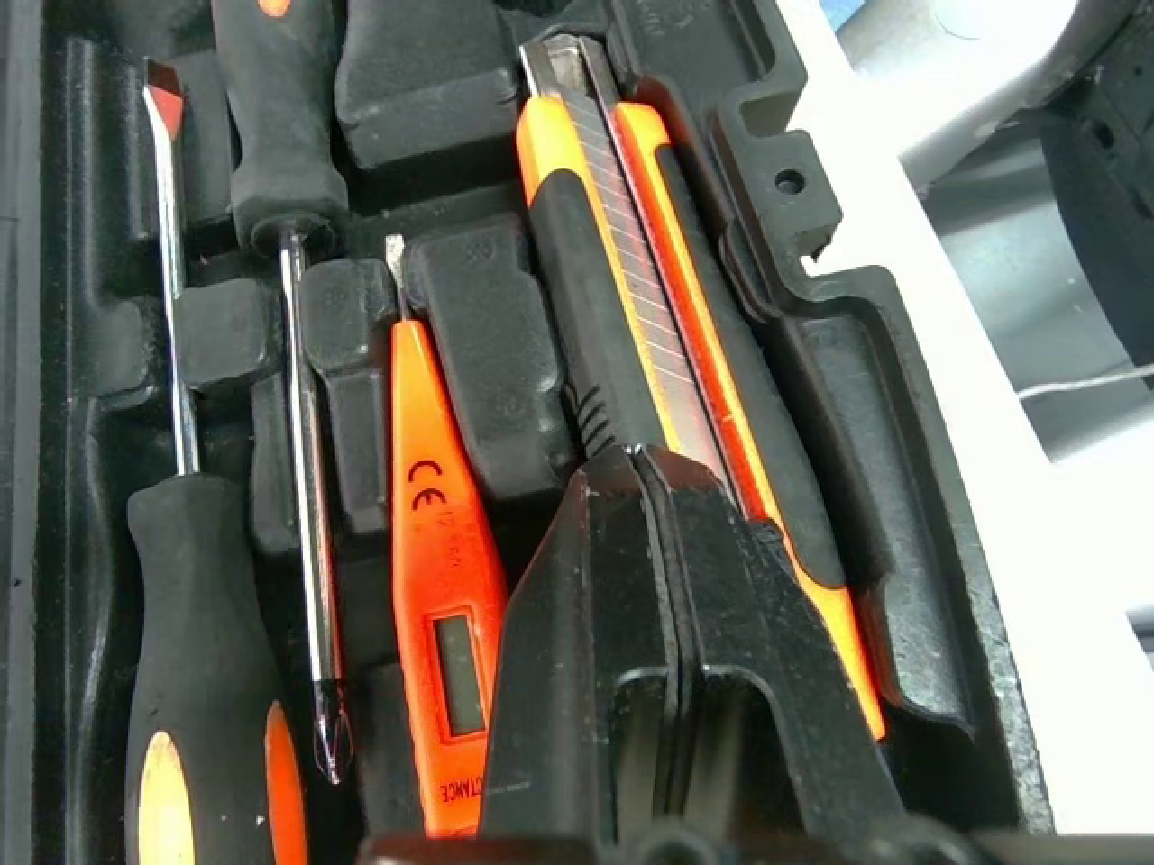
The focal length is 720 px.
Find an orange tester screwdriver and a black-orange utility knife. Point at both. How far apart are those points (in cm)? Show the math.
Orange tester screwdriver: pixel (439, 575), depth ~ 10.5 cm
Black-orange utility knife: pixel (613, 307), depth ~ 11.2 cm
Difference in the image plane ~ 4.8 cm
Depth difference = 11.2 - 10.5 = 0.7 cm
Total distance = sqrt(difference in the image plane**2 + depth difference**2) = sqrt(4.8**2 + 0.7**2) = 4.9 cm
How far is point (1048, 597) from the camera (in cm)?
13.3
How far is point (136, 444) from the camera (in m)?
0.126
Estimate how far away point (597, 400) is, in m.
0.109
